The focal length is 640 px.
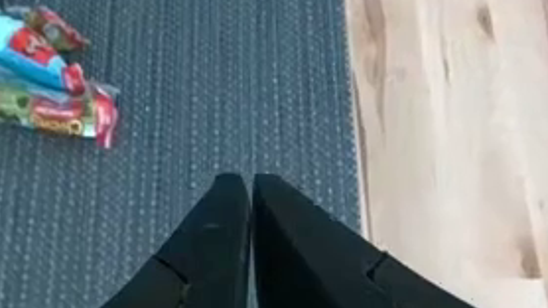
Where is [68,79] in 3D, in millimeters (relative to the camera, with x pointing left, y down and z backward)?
(119, -43, -358)

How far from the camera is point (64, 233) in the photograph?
363 mm

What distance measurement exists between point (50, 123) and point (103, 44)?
2.63 inches

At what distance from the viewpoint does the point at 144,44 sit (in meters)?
0.398

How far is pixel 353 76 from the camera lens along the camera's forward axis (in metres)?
0.394

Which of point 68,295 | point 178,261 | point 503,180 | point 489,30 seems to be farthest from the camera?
point 489,30

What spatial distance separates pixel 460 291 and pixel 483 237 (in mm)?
32

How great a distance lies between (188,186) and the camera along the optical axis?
1.223 ft

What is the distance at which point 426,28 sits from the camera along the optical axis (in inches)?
15.91

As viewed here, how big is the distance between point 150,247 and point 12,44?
142 mm

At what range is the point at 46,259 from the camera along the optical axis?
35.9 cm

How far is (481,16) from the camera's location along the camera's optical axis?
0.407 metres

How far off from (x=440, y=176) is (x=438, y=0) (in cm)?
11.3

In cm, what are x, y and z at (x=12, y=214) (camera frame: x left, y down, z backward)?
(15.3, 3.5, -36.5)

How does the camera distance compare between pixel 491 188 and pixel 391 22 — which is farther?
pixel 391 22

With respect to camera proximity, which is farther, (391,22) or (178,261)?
(391,22)

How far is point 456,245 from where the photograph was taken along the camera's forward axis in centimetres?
36.6

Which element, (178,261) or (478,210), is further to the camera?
(478,210)

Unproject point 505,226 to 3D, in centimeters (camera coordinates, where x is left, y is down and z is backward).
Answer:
(-12.4, 3.8, -37.0)

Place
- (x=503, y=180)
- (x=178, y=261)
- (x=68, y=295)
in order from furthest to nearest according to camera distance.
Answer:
1. (x=503, y=180)
2. (x=68, y=295)
3. (x=178, y=261)

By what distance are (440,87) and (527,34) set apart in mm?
65

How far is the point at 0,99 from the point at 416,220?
0.247m

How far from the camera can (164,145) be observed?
0.379 meters
